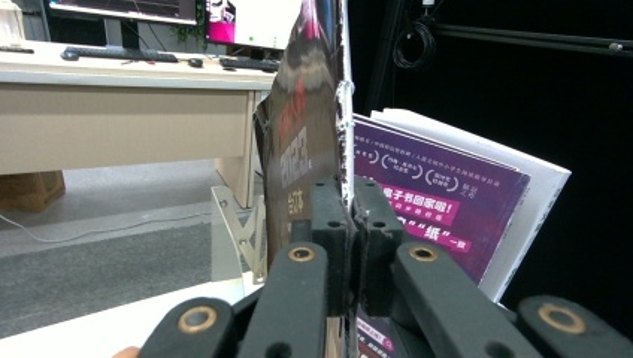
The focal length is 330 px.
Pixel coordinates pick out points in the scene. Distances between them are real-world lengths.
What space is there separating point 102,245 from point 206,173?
0.84 m

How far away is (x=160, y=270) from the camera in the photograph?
133.4 centimetres

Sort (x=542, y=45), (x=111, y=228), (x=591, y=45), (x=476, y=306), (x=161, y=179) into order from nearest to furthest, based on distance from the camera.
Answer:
1. (x=476, y=306)
2. (x=591, y=45)
3. (x=542, y=45)
4. (x=111, y=228)
5. (x=161, y=179)

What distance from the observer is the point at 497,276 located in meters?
0.30

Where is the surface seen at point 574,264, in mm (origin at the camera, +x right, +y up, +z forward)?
(751, -248, 934)

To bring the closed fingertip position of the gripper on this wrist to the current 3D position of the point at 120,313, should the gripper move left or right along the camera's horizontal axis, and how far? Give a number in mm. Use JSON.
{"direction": "left", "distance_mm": 245}

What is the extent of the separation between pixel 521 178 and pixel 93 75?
1375 millimetres

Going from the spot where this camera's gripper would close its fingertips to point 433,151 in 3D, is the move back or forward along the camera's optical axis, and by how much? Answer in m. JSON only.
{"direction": "forward", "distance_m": 0.177}

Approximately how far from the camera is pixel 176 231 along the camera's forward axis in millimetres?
1570

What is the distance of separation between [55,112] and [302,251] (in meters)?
1.46

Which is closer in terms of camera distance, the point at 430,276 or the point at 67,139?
the point at 430,276

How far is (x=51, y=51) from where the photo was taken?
50.05 inches

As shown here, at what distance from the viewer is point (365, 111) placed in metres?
1.53

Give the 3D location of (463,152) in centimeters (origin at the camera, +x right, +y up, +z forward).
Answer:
(12.9, 2.3, 28.3)

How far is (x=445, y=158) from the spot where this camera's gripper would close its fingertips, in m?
0.20

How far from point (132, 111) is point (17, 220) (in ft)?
2.55

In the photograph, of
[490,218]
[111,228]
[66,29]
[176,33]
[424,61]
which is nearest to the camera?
[490,218]

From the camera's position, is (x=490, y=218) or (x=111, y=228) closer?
(x=490, y=218)

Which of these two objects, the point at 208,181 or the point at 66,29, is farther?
the point at 66,29

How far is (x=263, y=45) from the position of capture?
1.84 metres

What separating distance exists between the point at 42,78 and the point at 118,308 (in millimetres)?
1097

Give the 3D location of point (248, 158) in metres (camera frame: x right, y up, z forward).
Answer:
(-0.356, 0.109, 1.712)

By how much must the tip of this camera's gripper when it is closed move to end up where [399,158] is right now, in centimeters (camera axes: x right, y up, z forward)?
(6.9, 2.7, 19.3)

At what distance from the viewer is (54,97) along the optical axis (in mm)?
1142

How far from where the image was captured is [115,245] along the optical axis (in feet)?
4.66

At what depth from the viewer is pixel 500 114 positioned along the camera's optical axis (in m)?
1.08

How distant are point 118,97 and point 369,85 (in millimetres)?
1045
